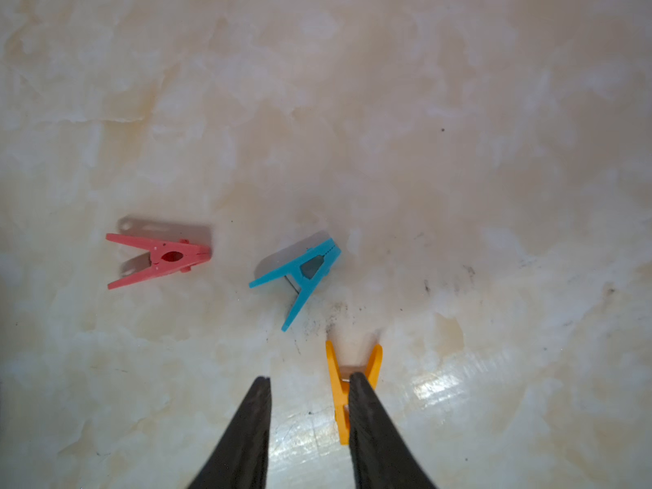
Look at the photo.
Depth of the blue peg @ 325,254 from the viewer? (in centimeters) 14.5 cm.
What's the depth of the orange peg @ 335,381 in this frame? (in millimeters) 145 mm.
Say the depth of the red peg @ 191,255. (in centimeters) 14.3 cm.
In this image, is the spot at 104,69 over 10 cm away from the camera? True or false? True.
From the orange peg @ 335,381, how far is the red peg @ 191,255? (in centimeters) 9.8 cm.
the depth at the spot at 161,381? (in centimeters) 15.5 cm.
